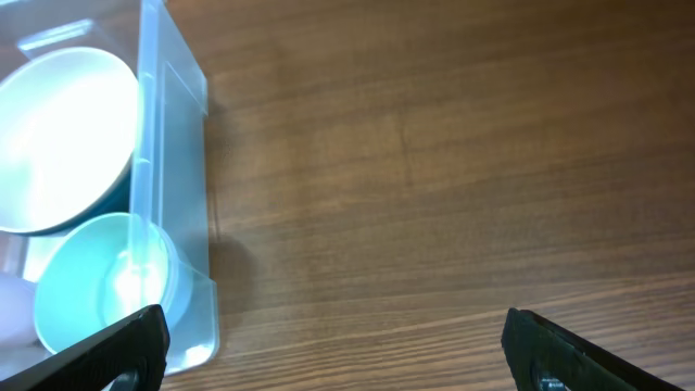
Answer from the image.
camera range to the light blue bowl near (95, 287) (inches) ... 12.4
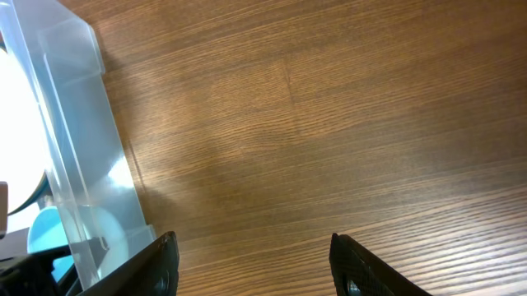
camera range to the light blue bowl near (46, 238) (inches) ... 11.3
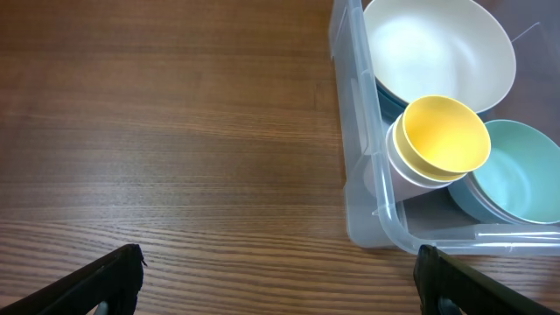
camera range to the light blue bowl near (510, 193) (inches) ... 13.4
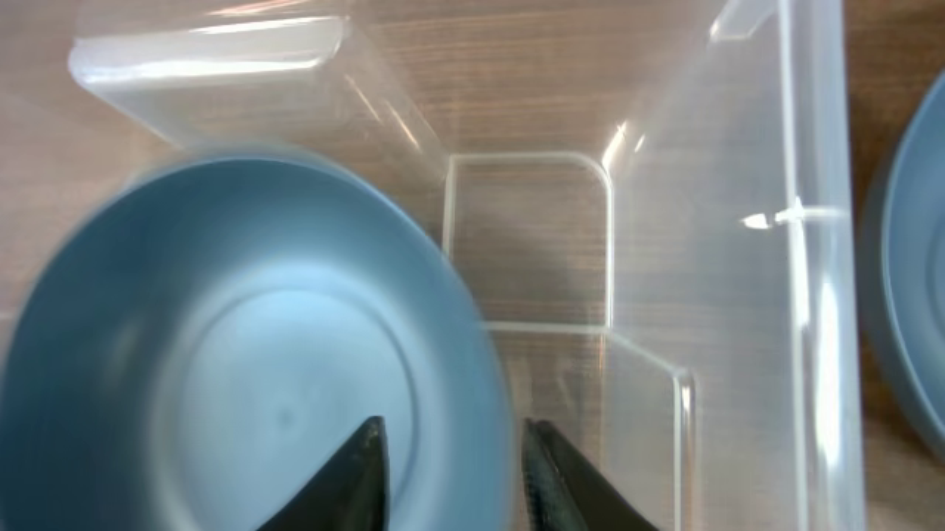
camera range to the container near (601, 137) (inches) ... 8.1
